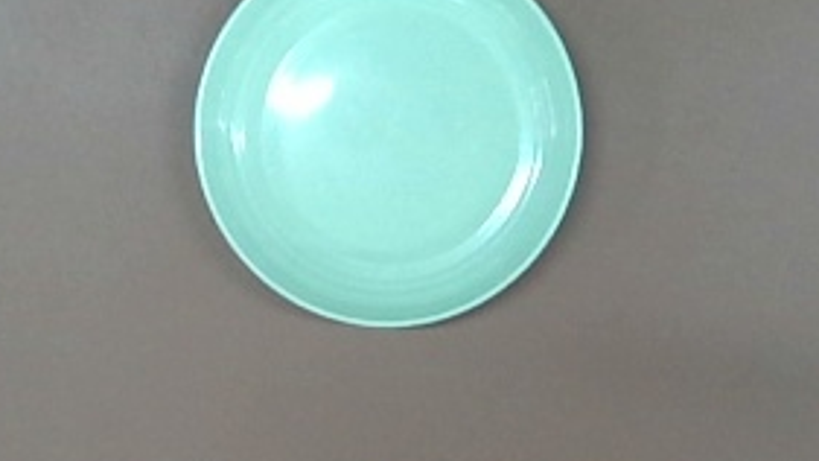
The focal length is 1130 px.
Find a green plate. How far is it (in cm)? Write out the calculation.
Position in the image: (389, 97)
Opposite edges: (196, 131), (581, 131)
Size in the image = 581 - 196 = 385 px
Real size ≈ 19.9 cm
Distance from the camera = focal length × real size / size in the image = 1130 × 19.9 / 385 = 58.4 cm
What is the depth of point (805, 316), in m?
0.618
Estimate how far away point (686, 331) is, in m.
0.620
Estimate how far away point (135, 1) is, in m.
0.599
